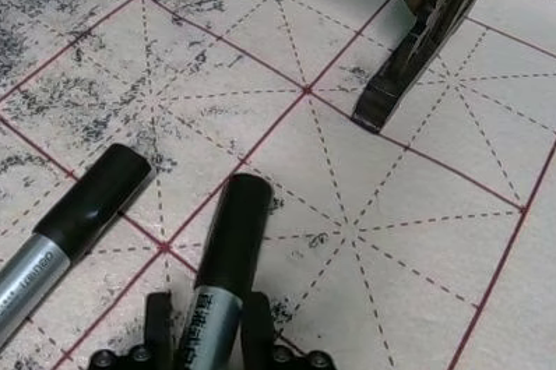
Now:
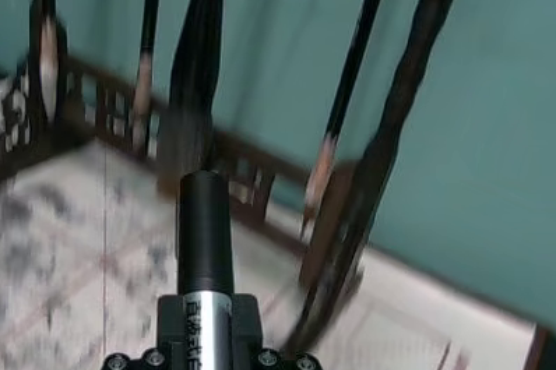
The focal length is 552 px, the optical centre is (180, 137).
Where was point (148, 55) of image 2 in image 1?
out of view
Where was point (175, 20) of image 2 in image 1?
out of view
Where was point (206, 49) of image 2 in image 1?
out of view
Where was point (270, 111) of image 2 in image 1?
out of view
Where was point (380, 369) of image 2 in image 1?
[501, 99]
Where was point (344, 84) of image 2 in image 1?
out of view
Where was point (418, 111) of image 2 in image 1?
out of view
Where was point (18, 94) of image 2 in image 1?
out of view
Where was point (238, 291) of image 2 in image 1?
[314, 16]
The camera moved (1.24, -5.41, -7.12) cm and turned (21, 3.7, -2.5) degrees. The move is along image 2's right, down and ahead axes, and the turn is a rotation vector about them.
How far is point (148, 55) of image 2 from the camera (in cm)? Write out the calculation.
Match in image 1: out of view, so can't triangulate
Depth by eye: about 32.7 cm
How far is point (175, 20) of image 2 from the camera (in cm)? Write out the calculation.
Match in image 1: out of view, so can't triangulate
Depth by eye: about 45.4 cm
